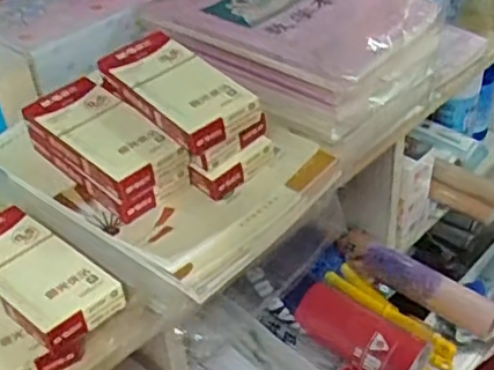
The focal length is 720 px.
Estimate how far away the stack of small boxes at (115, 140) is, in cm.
61.6
